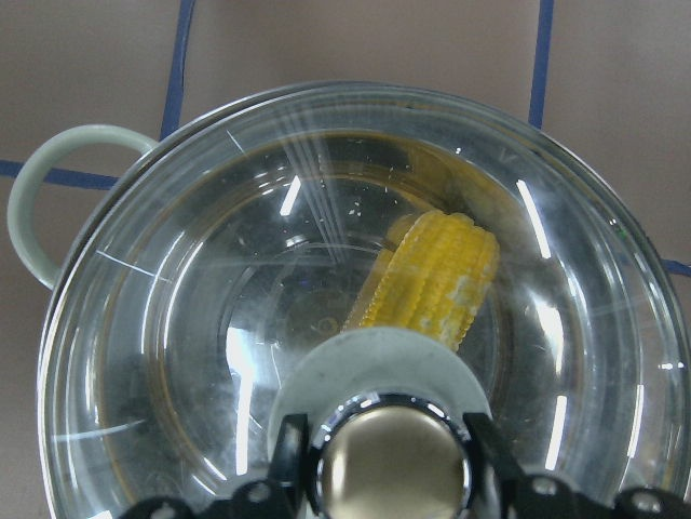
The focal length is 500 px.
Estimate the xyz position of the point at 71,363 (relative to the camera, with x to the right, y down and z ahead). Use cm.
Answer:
(-10.1, 3.8, 18.3)

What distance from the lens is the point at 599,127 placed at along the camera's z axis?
357 millimetres

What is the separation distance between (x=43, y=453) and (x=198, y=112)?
22.1 centimetres

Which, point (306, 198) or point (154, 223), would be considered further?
point (306, 198)

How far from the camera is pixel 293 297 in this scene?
0.860 feet

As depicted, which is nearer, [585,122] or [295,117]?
[295,117]

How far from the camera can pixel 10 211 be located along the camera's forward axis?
0.196m

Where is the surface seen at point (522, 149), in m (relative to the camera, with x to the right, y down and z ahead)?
(0.070, -0.044, 0.201)

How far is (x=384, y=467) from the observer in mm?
132

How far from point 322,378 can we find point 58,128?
0.267 metres

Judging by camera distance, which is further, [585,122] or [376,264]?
[585,122]

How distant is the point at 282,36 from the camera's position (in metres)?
0.333

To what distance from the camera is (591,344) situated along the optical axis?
216 mm

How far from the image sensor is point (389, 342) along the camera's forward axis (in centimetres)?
15.6

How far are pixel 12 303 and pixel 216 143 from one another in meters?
0.214

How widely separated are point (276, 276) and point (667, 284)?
0.552ft

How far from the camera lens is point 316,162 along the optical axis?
0.215 metres

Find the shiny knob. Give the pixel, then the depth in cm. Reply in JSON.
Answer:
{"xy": [393, 470], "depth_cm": 13.2}
